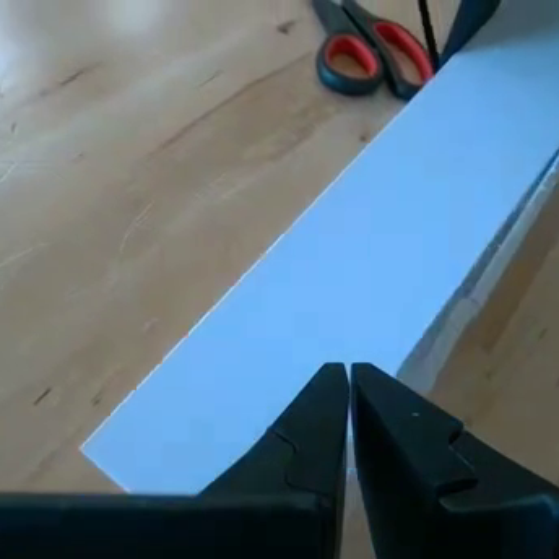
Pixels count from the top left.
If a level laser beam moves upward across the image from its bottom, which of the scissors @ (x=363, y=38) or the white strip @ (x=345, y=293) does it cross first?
the white strip
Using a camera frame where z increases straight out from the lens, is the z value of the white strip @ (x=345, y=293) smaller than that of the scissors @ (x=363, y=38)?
yes
